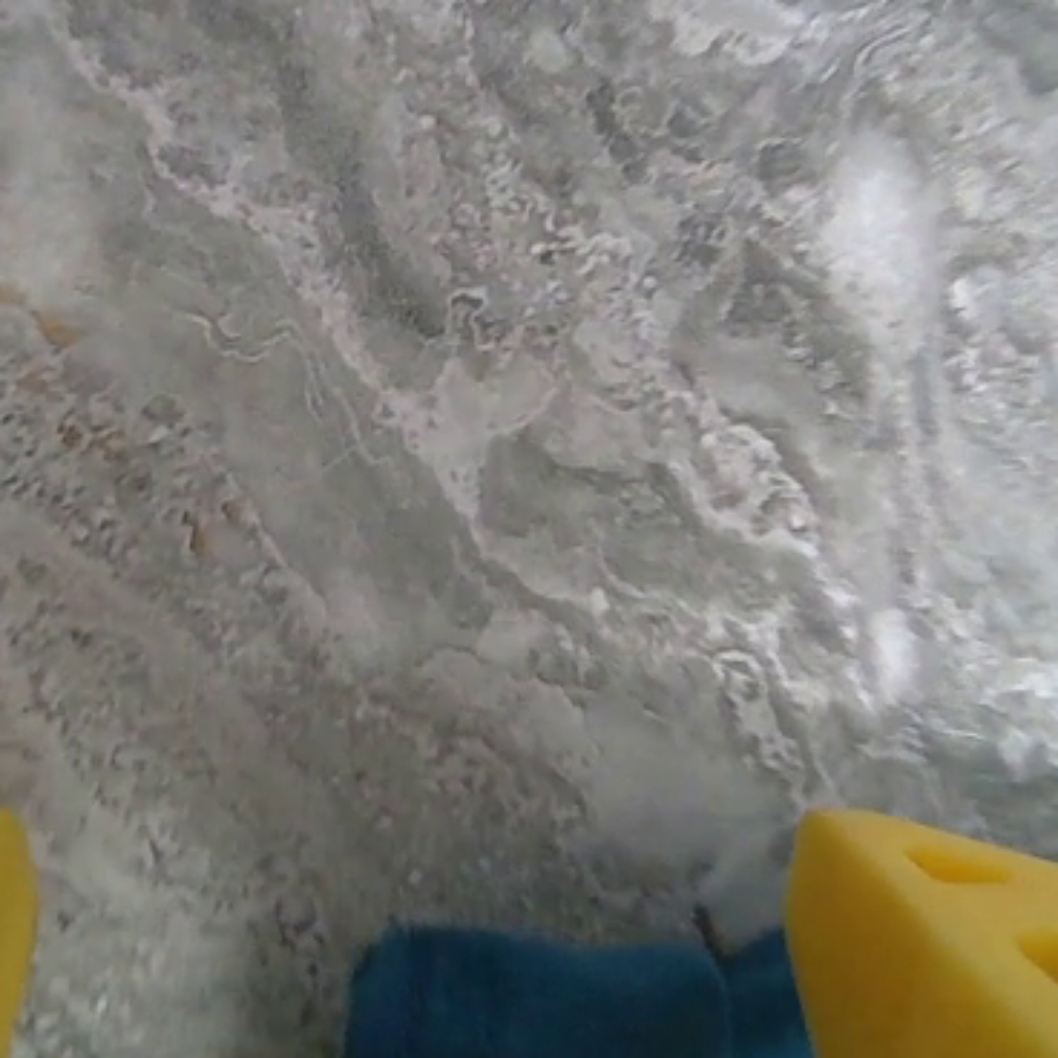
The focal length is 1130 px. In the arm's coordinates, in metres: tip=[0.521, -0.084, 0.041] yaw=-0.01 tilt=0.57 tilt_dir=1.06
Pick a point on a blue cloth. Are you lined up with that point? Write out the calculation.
Blue cloth: pixel (539, 1039)
Going straight down, the gripper lands at: (356, 817)
Offset right in the picture ≈ 0.009 m
Offset up in the picture ≈ -0.013 m
Picture right, in the arm's axes = (cos(yaw), sin(yaw)) = (cos(-0.01), sin(-0.01)) = (1.000, -0.010)
Picture up, in the arm's axes = (-sin(yaw), cos(yaw)) = (0.010, 1.000)
Move = offset right × picture right + offset up × picture up = 0.009 × (1.000, -0.010) + (-0.013) × (0.010, 1.000) = (0.009, -0.013) m
Target = tip + move = (0.521, -0.084) + (0.009, -0.013) = (0.530, -0.097) m
Length of the move = √(0.009² + (-0.013)²) = 0.016 m
Lined up (within 0.02 m)? 0.016 < 0.02, so yes
